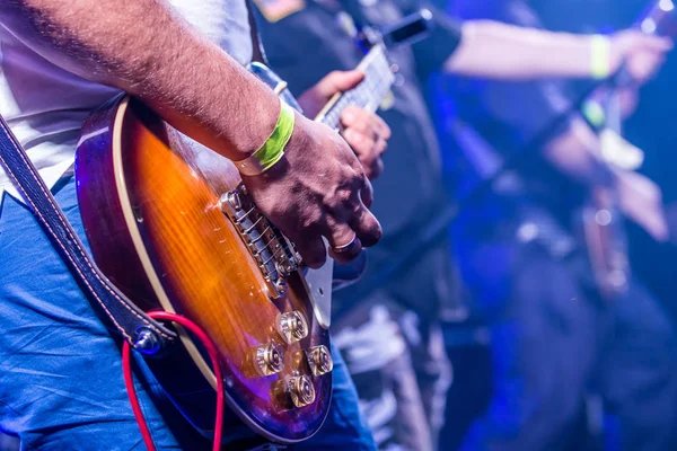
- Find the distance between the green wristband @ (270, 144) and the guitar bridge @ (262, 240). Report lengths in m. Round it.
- Around 0.09 m
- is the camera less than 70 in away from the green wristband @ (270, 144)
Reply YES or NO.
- YES
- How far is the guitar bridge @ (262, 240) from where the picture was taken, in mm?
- Around 859 mm
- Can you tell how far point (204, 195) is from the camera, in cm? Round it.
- Around 82 cm
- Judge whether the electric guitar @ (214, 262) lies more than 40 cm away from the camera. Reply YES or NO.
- YES
